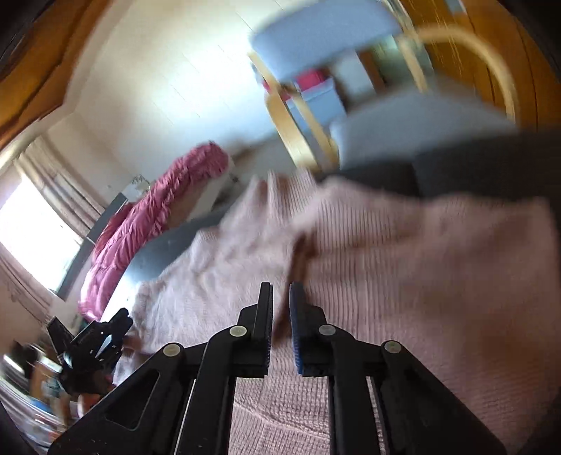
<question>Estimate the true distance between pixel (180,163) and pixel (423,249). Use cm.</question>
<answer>199.7 cm</answer>
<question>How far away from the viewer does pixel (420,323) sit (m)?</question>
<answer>0.095 m</answer>
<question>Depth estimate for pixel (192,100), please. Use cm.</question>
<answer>206.3 cm</answer>
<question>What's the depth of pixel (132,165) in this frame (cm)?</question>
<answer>280.8 cm</answer>
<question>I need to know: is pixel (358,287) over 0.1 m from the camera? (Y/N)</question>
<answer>Y</answer>
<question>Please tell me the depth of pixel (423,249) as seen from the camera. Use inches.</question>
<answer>4.7 in</answer>
